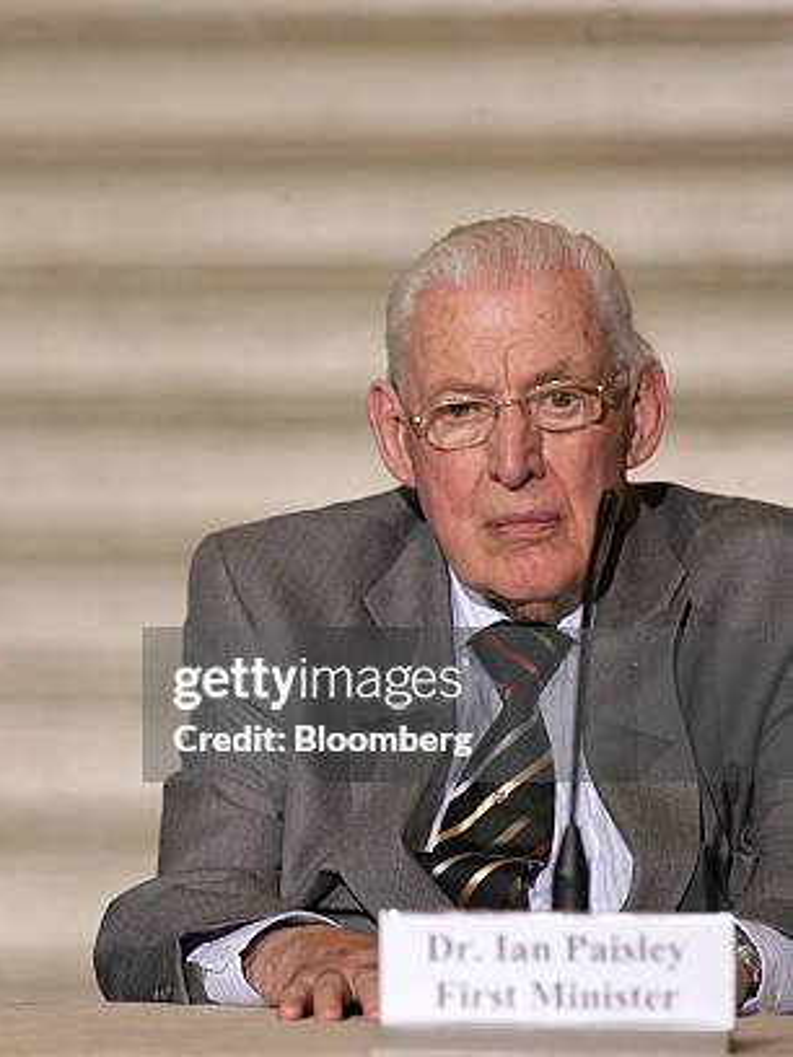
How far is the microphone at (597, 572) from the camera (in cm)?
561.4
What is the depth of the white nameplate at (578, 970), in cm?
547.0
